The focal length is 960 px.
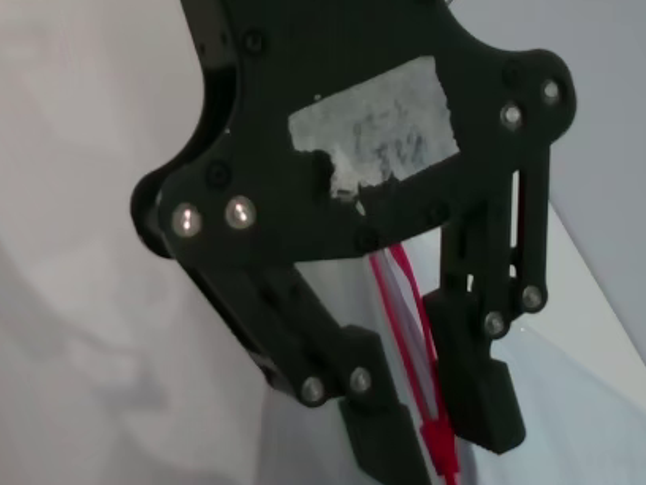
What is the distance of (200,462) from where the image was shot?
303 millimetres

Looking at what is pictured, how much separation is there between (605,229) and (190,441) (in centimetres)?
28.9

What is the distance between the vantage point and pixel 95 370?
30.0cm

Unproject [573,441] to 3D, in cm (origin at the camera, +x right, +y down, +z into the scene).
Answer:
(10.9, 8.7, 42.6)

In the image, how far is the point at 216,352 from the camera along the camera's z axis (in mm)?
332

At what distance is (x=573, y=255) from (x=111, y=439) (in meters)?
0.31

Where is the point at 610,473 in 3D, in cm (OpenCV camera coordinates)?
(12.5, 10.1, 42.7)

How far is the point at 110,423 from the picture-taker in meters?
0.29

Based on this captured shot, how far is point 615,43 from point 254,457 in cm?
31.0

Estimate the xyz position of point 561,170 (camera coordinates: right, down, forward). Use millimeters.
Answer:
(130, -39, 534)

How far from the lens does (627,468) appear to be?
0.44 metres

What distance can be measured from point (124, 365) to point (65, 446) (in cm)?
3.6

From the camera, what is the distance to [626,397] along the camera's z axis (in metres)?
0.47

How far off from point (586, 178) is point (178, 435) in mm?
301

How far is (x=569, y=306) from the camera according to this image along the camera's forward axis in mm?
487

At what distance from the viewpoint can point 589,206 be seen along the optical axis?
519 millimetres

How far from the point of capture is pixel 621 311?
0.50 meters
